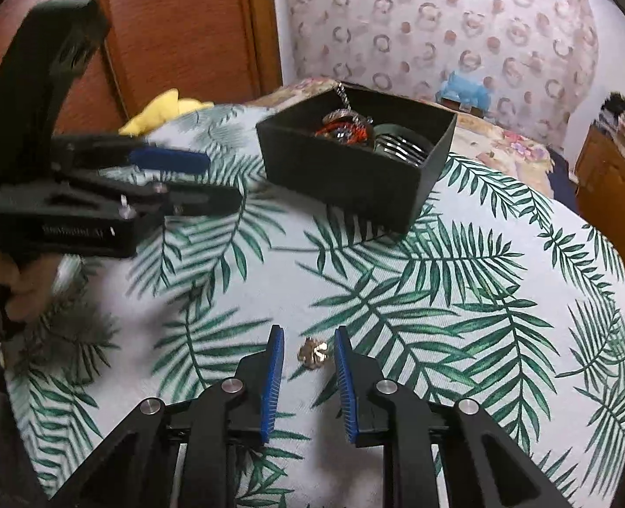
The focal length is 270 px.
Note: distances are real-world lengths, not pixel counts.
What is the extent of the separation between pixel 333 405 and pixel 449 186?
20.2cm

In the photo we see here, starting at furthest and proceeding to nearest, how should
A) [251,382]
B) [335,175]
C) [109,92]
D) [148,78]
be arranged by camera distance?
1. [148,78]
2. [109,92]
3. [335,175]
4. [251,382]

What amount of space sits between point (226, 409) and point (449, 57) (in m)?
2.088

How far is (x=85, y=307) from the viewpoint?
0.159m

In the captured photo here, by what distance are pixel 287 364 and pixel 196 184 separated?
0.103 meters

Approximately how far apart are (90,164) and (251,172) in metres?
0.150

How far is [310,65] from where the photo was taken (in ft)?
6.047

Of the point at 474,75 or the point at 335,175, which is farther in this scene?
the point at 474,75

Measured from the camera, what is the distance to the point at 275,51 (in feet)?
5.723

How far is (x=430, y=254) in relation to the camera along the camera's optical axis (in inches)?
6.67

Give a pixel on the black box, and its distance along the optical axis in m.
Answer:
(354, 179), 0.171 m

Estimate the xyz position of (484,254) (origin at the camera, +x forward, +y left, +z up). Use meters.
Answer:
(0.166, -0.124, 0.001)

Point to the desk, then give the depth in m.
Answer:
(464, 323), 0.136 m

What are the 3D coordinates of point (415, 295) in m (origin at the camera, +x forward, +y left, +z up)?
(0.151, -0.061, -0.024)

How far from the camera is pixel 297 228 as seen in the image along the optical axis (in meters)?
0.192

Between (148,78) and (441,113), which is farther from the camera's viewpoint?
(148,78)

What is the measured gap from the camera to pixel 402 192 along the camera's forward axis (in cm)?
15.6

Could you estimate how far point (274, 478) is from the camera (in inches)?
3.66

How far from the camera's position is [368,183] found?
0.546 feet
